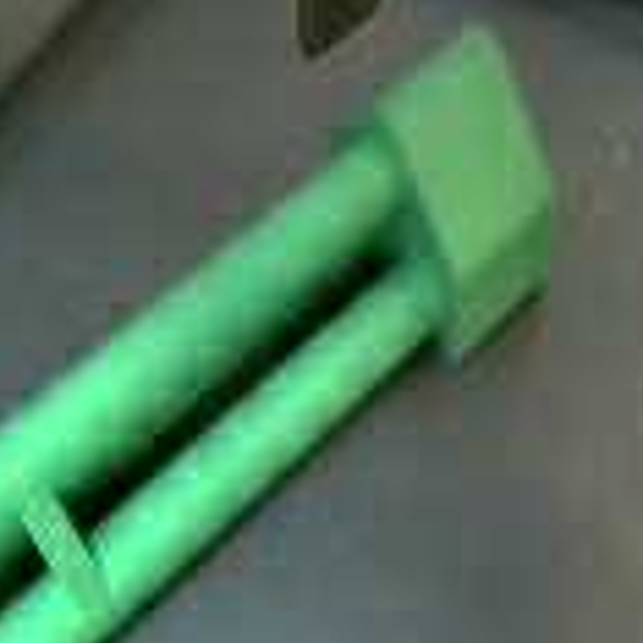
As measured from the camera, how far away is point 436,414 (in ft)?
0.543

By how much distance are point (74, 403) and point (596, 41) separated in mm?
145

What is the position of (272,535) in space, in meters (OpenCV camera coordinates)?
(-0.009, 0.029, 0.157)

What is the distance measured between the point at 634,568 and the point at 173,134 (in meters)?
0.128

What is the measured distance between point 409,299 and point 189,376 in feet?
0.138

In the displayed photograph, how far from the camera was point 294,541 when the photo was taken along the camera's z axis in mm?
156

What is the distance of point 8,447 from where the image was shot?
0.136m

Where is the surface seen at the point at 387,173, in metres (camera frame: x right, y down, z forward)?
(0.012, -0.020, 0.154)

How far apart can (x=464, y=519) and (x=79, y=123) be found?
0.119m

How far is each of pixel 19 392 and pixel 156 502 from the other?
4.5cm

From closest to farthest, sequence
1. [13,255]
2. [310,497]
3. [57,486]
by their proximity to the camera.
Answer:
[57,486] → [310,497] → [13,255]

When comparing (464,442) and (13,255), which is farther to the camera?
(13,255)

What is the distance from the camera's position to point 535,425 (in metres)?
0.162

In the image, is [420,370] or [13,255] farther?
[13,255]

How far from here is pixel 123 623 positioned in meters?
0.152

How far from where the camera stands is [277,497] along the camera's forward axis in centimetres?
16.1

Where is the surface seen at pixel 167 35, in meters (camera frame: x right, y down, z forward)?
(-0.038, -0.054, 0.227)

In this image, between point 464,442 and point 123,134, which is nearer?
point 464,442

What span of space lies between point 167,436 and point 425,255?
0.055m

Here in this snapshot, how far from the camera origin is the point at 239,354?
149 mm

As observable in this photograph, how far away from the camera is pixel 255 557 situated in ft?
0.510

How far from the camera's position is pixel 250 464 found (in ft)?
0.497

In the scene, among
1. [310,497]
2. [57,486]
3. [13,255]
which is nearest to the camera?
[57,486]
